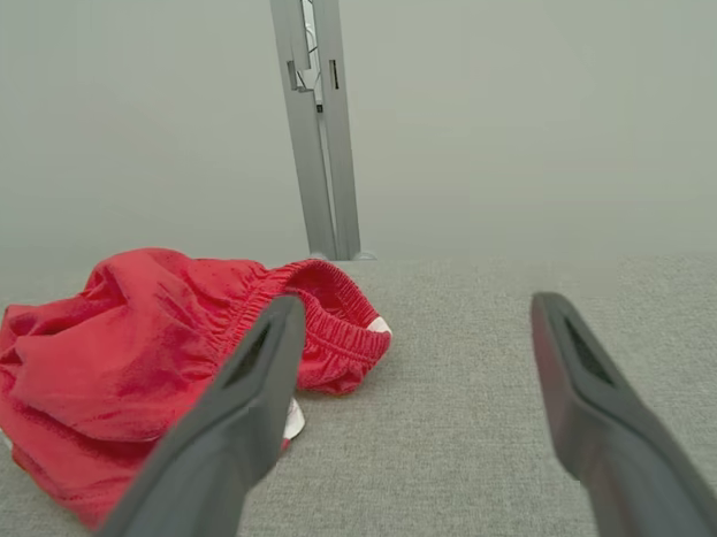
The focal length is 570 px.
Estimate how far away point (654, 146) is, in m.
0.711
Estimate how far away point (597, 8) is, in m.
0.647
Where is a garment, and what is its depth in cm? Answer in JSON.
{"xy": [112, 353], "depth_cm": 25.3}
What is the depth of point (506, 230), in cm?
77.6
